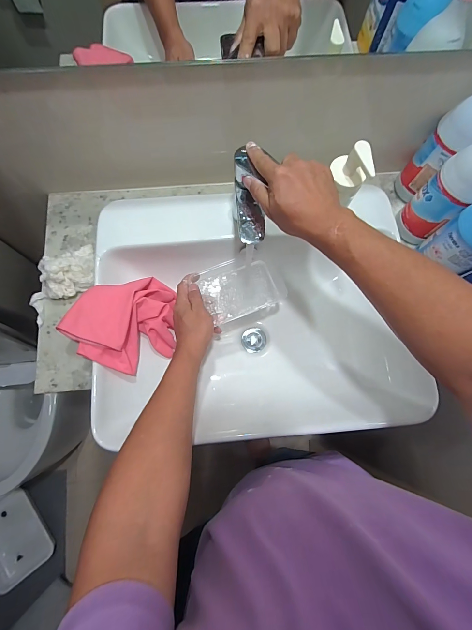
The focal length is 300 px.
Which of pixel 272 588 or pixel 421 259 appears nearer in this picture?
pixel 272 588

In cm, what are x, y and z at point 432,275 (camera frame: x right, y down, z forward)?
(20.2, -4.0, 30.7)

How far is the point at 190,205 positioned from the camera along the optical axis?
2.012ft

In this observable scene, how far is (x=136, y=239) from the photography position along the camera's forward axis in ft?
1.902

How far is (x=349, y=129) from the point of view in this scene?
0.604 m

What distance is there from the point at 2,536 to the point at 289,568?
4.529 feet

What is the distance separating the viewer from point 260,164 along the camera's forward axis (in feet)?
1.343

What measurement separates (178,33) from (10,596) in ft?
5.854

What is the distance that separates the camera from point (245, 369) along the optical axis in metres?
0.617

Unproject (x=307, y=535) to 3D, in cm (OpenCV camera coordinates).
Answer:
(6.8, 21.0, 28.5)

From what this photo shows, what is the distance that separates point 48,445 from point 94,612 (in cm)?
83.6

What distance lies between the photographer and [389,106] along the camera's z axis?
0.559 metres

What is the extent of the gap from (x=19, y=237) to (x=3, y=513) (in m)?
1.086

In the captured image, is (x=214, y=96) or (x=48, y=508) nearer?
(x=214, y=96)

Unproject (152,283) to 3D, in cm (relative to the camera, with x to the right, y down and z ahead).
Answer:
(-15.9, -5.9, 56.9)

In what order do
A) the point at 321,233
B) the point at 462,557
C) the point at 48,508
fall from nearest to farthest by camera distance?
the point at 462,557
the point at 321,233
the point at 48,508

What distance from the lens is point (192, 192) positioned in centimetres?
62.3

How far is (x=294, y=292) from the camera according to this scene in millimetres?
645

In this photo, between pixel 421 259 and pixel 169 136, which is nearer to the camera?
pixel 421 259

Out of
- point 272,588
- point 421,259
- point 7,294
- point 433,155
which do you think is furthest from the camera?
point 7,294

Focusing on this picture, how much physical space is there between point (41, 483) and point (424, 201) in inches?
59.90

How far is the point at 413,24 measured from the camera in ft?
1.751

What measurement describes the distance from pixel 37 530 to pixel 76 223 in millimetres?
1215
